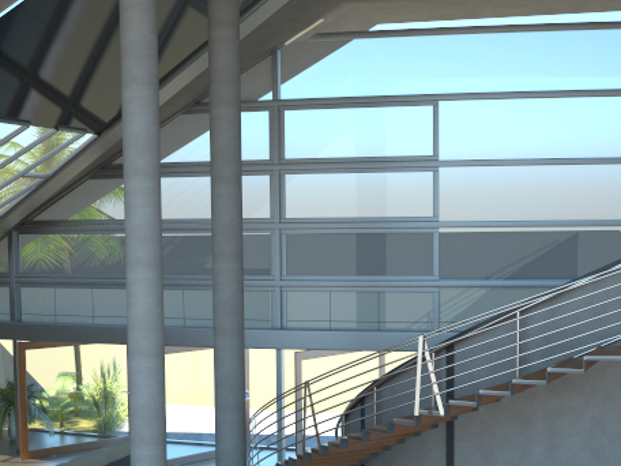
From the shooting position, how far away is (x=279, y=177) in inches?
733

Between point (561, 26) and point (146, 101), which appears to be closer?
point (146, 101)

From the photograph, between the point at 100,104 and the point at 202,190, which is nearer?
the point at 100,104

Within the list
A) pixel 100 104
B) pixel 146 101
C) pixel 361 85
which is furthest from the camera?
pixel 361 85

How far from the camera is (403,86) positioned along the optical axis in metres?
18.1

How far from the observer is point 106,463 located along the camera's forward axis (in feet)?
52.1

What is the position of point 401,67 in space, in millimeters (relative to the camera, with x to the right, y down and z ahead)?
(1343, -2435, 18116)

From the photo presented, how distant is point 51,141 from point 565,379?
8.43 metres

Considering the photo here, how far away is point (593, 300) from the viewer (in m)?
12.3

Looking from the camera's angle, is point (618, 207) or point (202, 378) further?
point (202, 378)

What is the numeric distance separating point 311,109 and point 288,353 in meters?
18.4

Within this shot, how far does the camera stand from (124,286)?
19.6m

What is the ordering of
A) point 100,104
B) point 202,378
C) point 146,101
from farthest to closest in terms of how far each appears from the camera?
point 202,378 > point 100,104 > point 146,101

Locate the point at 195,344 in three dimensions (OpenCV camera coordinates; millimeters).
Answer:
(-1797, 1736, 18819)

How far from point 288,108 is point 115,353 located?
574cm

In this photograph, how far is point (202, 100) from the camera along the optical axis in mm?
19050

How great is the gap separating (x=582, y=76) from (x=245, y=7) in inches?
198

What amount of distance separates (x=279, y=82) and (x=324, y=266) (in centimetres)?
287

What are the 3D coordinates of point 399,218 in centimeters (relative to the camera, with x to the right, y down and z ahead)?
(133, -21, 1811)

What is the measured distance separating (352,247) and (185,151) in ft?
10.2

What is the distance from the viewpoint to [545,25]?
17607 mm

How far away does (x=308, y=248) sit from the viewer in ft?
60.7

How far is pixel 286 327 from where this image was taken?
18.6 meters
